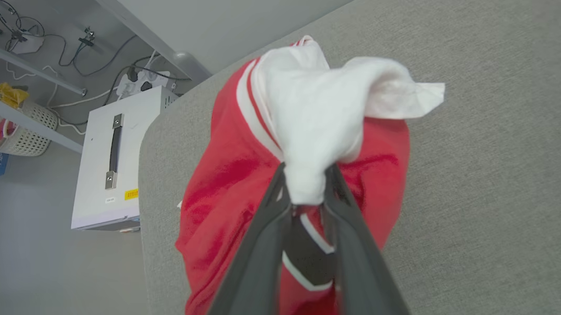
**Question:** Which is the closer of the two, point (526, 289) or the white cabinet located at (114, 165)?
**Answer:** point (526, 289)

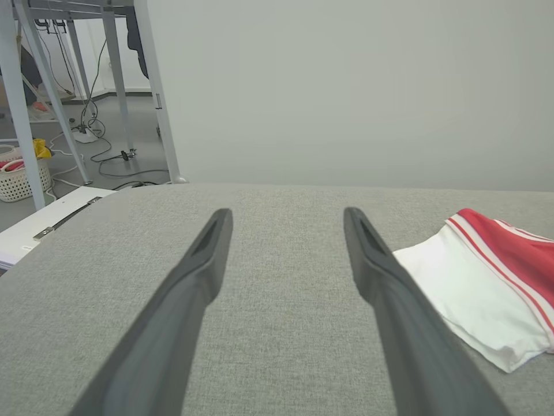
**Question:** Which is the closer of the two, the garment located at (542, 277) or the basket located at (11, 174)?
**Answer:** the garment

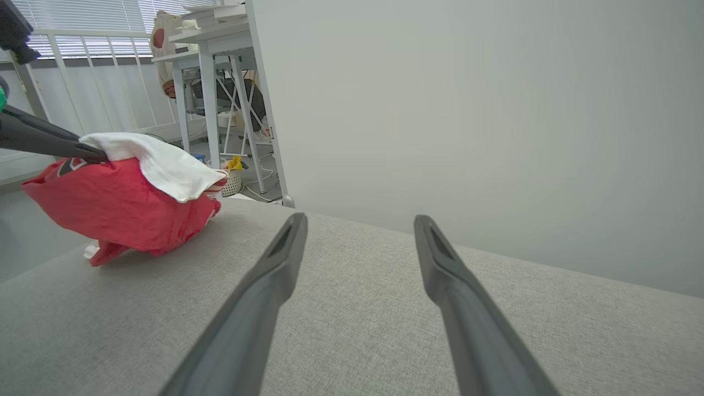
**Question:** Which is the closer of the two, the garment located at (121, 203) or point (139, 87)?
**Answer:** the garment located at (121, 203)

